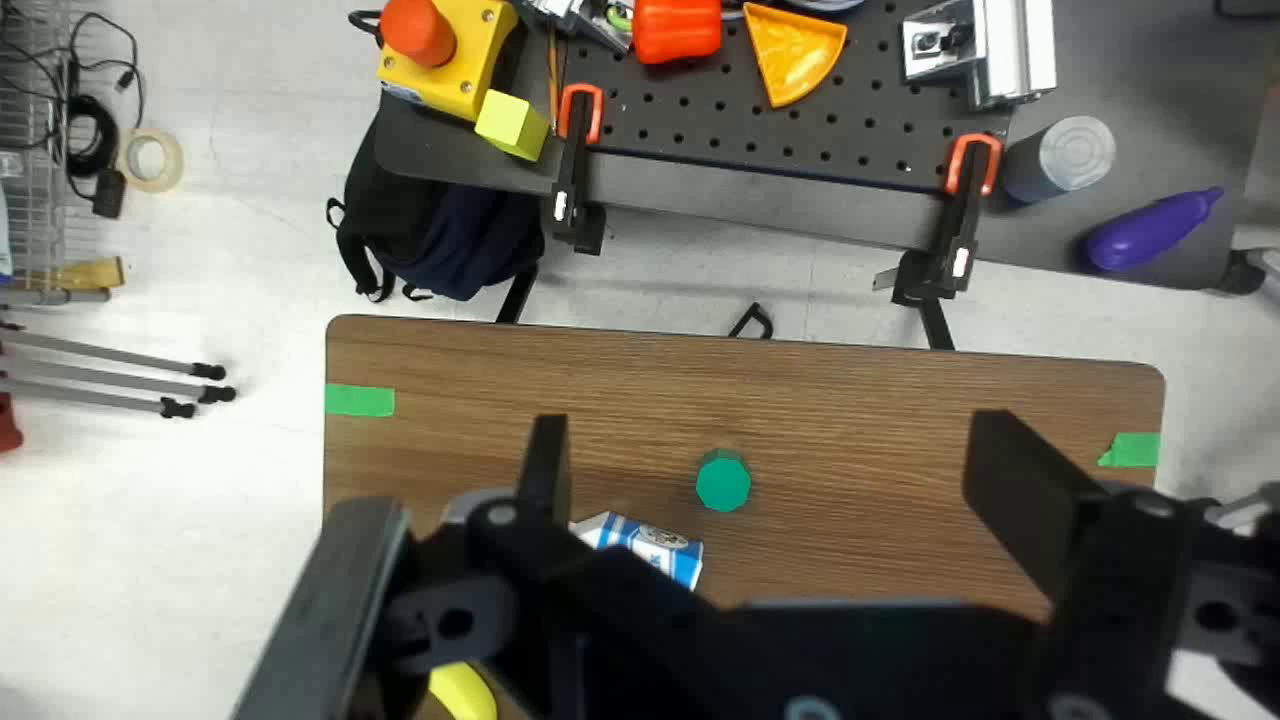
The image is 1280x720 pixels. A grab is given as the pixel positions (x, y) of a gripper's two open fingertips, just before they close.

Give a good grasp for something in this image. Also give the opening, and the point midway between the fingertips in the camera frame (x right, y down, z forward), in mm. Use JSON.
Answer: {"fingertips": [[1126, 197], [1169, 259]], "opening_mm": 50, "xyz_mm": [335, -89, 487]}

